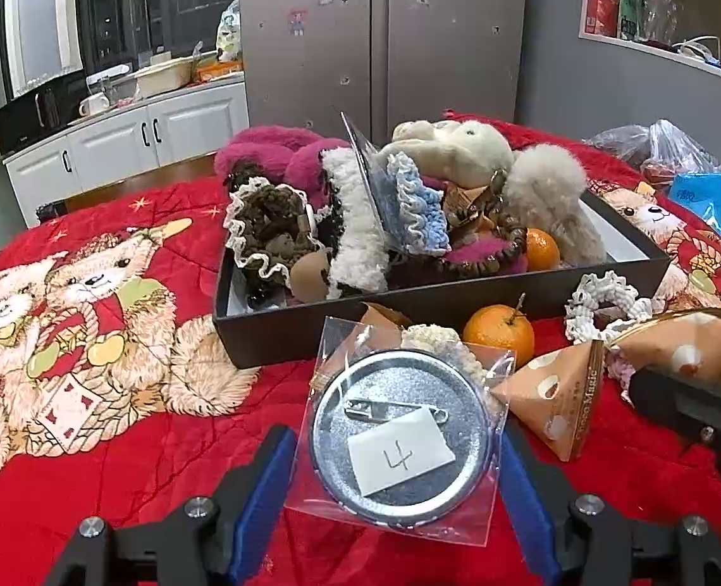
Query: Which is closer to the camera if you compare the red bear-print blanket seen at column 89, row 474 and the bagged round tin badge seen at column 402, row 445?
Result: the bagged round tin badge
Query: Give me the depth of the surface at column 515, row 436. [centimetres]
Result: 9.8 cm
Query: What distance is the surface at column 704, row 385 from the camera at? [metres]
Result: 0.083 m
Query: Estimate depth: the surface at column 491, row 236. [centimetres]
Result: 23.2 cm
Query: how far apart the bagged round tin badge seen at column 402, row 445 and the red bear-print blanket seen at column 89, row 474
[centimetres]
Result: 17.4 cm
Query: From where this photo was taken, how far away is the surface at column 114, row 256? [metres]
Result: 0.323 m
